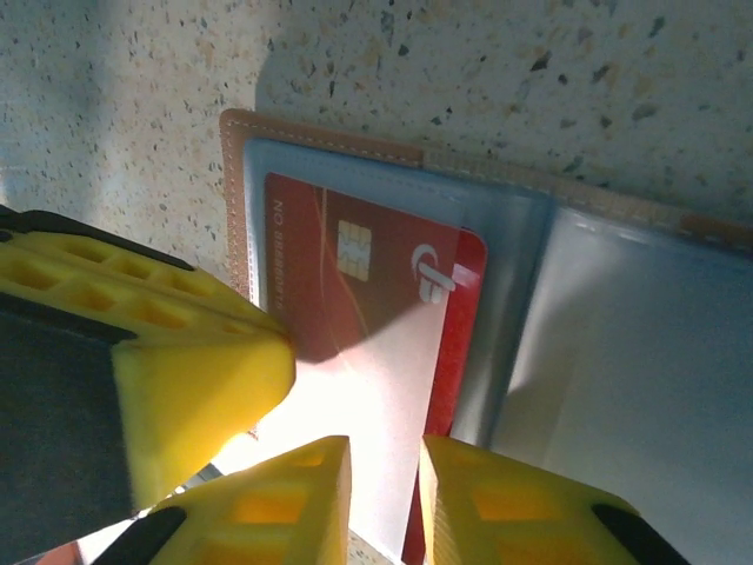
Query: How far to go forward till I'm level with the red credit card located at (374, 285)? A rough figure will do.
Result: Roughly 2 centimetres.
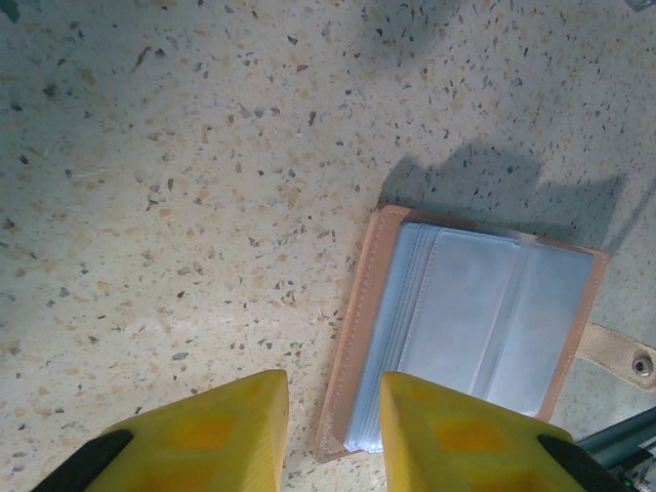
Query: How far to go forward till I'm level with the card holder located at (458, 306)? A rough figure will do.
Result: Roughly 7 centimetres.
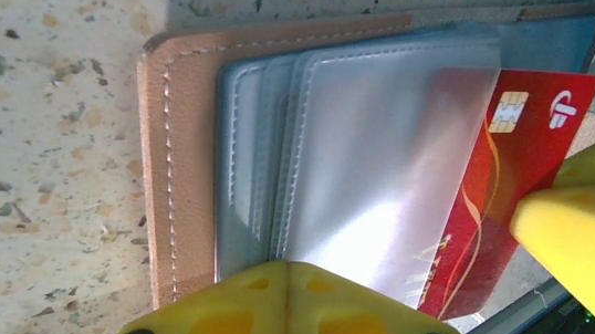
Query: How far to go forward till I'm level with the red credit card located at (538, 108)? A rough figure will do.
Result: Roughly 3 centimetres.
